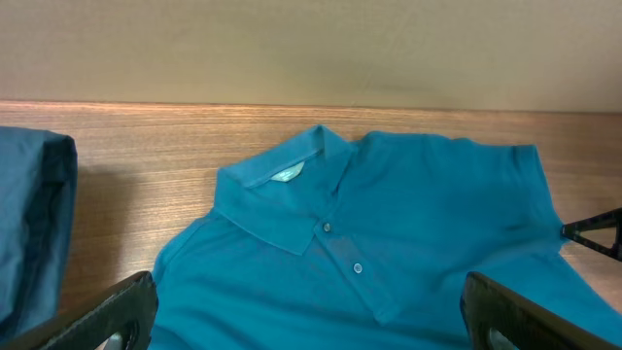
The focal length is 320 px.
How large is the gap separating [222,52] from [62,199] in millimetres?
214

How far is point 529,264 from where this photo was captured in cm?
42.9

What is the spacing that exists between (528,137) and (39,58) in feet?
2.287

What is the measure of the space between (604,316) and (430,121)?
353 mm

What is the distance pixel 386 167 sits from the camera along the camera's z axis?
449 millimetres

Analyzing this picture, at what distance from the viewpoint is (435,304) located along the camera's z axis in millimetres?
378

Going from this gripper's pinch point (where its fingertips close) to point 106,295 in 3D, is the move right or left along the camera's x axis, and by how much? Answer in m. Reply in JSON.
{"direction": "left", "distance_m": 0.049}

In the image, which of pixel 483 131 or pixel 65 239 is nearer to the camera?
pixel 65 239

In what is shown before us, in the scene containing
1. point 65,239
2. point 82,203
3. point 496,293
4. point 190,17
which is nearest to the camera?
point 496,293

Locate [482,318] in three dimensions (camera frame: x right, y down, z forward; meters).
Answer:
(0.046, 0.039, 0.084)

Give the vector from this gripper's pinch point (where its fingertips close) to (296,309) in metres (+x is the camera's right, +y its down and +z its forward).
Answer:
(-0.015, 0.113, 0.250)

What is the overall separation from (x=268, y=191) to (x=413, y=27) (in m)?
0.255

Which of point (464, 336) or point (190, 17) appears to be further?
point (464, 336)

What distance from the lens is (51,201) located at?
273 mm

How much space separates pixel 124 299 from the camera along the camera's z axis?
79 mm

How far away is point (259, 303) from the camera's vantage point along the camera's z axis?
340mm

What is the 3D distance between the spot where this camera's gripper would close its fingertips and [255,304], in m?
0.271

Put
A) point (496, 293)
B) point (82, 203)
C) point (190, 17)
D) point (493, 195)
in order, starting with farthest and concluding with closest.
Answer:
point (493, 195) → point (82, 203) → point (190, 17) → point (496, 293)

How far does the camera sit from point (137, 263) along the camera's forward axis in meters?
0.336

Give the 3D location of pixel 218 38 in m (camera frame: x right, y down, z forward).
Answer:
(-0.099, -0.146, 0.334)

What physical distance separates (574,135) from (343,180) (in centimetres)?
46.4

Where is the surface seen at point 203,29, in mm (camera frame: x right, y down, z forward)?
(-110, -150, 321)

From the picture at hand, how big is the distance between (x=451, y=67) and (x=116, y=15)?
40.0cm

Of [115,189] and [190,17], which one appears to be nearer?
[190,17]

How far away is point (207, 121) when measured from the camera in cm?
42.7

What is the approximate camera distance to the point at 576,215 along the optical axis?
488 millimetres

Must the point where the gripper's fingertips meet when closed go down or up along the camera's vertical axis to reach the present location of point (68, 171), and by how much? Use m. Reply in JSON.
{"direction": "up", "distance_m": 0.037}
